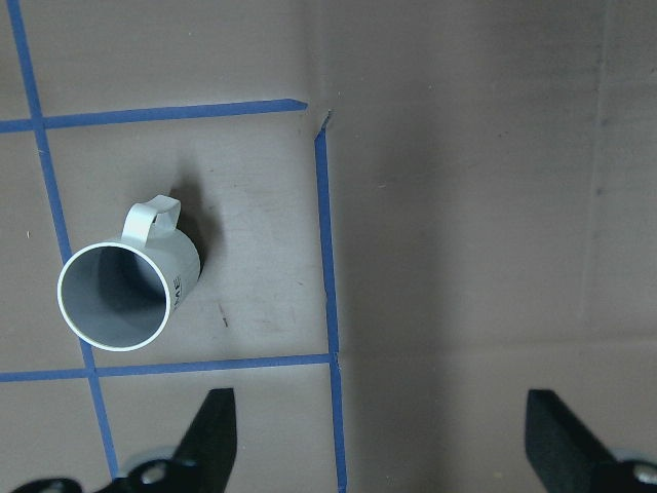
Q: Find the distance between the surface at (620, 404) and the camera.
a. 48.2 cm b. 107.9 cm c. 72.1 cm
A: a
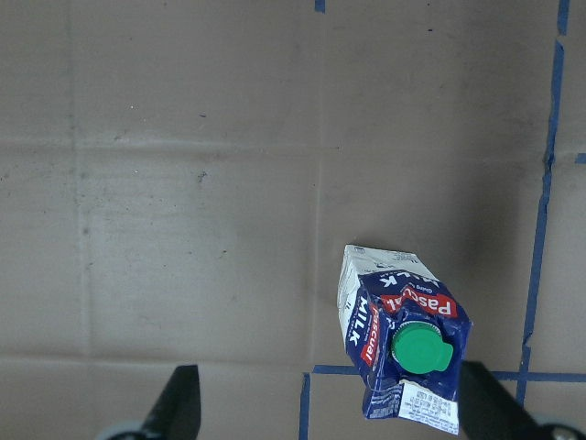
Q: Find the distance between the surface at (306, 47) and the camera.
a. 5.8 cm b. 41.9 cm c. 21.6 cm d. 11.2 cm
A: b
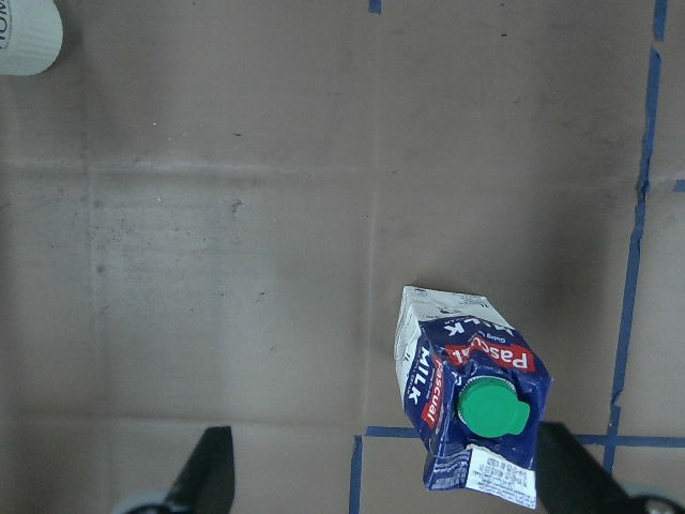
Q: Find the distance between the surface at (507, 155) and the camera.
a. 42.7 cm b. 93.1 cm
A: a
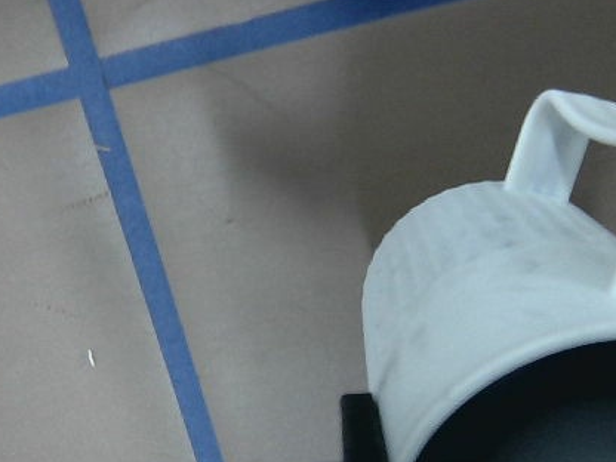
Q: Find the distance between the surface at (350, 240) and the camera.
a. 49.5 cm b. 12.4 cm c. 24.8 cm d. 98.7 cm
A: c
